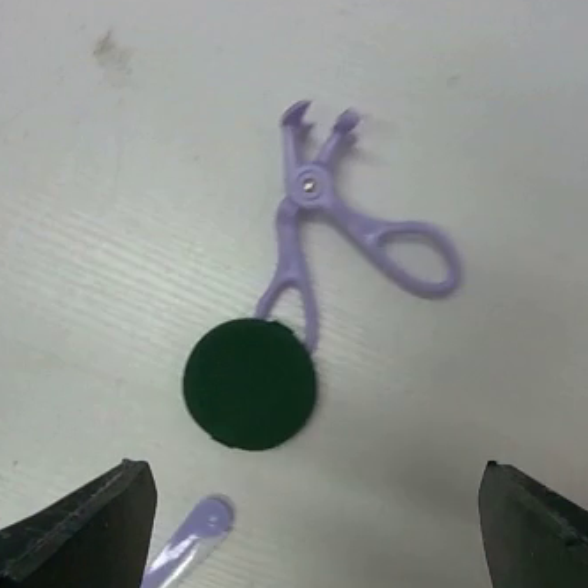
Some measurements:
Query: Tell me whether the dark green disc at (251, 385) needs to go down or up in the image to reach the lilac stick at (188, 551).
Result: down
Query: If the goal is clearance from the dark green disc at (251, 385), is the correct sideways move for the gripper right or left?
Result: right
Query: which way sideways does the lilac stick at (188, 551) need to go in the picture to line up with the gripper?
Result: right
